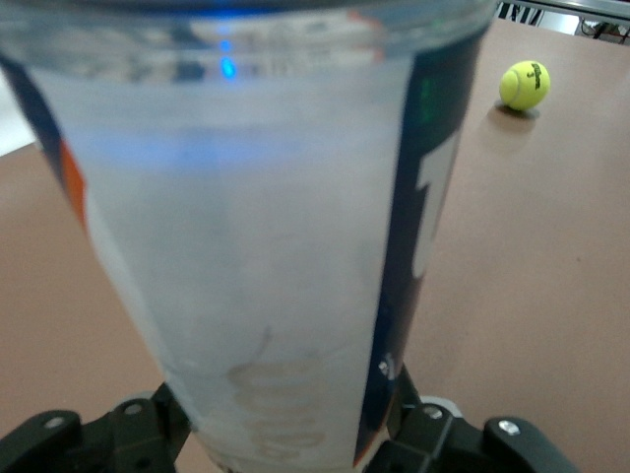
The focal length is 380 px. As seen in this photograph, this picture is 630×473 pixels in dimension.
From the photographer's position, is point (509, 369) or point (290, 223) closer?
point (290, 223)

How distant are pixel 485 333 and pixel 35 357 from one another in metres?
0.316

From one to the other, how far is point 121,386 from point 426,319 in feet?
0.714

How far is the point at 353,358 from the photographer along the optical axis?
0.106 meters

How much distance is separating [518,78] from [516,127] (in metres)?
0.075

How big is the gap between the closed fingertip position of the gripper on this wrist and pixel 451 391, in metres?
0.139

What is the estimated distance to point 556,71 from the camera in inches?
29.46

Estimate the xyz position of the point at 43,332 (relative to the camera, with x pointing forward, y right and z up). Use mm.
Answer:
(261, -190, -63)

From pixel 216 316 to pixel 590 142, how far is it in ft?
2.049

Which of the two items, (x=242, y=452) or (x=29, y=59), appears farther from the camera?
(x=242, y=452)

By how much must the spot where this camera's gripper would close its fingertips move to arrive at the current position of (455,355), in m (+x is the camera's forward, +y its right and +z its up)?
(0.110, 0.109, -0.020)

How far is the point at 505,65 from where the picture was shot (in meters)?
0.749

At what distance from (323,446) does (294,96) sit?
0.356 ft

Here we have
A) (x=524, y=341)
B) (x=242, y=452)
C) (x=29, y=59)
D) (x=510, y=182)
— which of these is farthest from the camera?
(x=510, y=182)

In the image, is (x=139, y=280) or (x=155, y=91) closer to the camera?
(x=155, y=91)

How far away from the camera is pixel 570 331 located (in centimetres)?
29.6

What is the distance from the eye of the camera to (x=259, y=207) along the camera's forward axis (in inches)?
3.12

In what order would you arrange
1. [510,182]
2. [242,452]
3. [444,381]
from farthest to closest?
[510,182]
[444,381]
[242,452]

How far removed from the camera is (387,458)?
0.085 m

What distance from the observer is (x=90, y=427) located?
11.0 centimetres

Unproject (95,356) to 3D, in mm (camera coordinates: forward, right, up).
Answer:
(252, -148, -77)

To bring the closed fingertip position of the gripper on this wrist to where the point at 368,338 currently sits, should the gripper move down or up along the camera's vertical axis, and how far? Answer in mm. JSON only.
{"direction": "up", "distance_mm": 35}

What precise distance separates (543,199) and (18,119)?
0.639 meters

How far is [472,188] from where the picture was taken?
16.89 inches

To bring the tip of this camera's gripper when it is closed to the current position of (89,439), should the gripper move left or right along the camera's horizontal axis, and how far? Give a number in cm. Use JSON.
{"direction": "left", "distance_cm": 5.3}

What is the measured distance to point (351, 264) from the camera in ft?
0.301

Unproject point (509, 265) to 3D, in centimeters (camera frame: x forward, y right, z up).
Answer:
(34.5, 17.4, -2.3)
